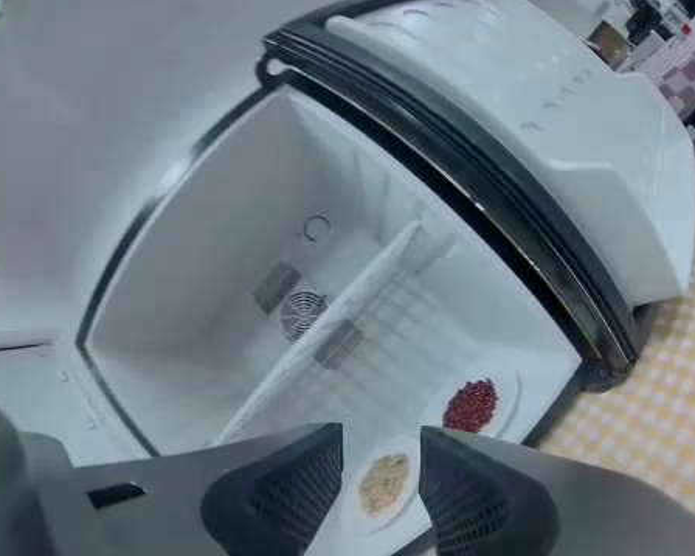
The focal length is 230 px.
Measured from the camera, point (244, 399) is 35 cm away.
The z-distance from the camera to point (450, 319) is 37 cm.
Point (346, 424) sits 37 cm from the camera.
Point (244, 399) lies at a distance from point (346, 424) of about 18 cm.
Comparing point (196, 244) and point (565, 361), the smaller distance from the camera belongs to point (565, 361).
The z-distance from the camera to point (594, 334) is 14 cm.
The 3D distance between point (196, 244) and point (594, 334) comes to 44 cm.
